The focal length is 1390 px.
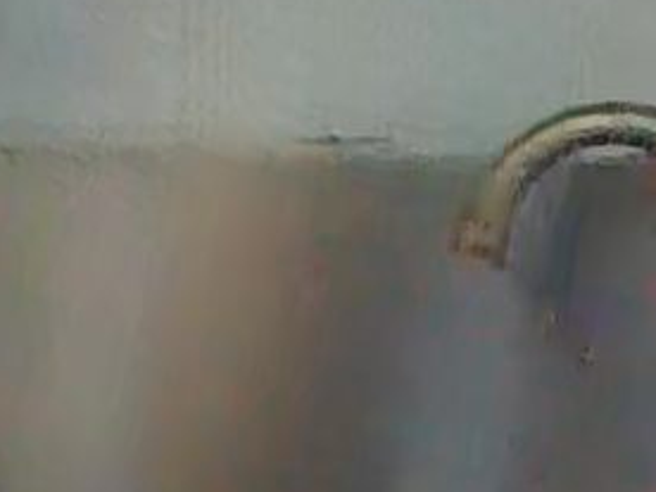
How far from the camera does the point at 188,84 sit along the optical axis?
1.884 feet

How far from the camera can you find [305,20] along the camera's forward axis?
0.404 metres

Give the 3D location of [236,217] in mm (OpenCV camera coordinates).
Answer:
(-43, -13, 649)

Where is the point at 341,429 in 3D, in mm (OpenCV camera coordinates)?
(6, 90, 682)

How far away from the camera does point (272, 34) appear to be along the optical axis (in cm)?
44.0

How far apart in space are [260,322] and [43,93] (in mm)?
251

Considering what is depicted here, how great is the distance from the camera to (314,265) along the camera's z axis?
60.9 centimetres

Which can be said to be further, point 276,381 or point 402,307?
point 276,381

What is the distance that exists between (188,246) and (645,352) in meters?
0.226

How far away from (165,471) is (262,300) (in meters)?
0.155

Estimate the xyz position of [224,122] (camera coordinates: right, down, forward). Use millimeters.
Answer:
(-43, -51, 581)

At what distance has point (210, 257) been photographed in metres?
0.688

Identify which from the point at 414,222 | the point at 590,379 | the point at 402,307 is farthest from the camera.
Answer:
the point at 590,379

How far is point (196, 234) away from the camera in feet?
2.262

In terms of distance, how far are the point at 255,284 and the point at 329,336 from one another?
45 millimetres

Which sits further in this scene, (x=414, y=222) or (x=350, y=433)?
(x=350, y=433)

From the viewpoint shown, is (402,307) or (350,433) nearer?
(402,307)

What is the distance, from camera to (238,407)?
709 millimetres

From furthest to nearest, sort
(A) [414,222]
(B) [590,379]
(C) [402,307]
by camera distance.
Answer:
(B) [590,379] > (C) [402,307] > (A) [414,222]

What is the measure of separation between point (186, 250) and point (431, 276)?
18.7cm

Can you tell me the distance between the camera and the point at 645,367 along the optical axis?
0.650 meters

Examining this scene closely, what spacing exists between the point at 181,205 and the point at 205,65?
0.171 meters

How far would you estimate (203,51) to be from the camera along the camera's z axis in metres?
0.516
